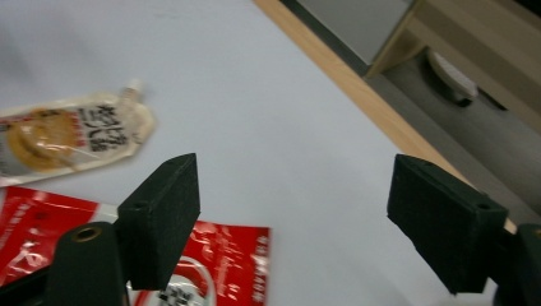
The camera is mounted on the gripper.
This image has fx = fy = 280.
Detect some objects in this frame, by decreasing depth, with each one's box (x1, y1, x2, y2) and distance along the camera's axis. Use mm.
clear spouted pouch: [0, 80, 154, 187]; 260 mm
red plastic packet: [0, 187, 270, 306]; 247 mm

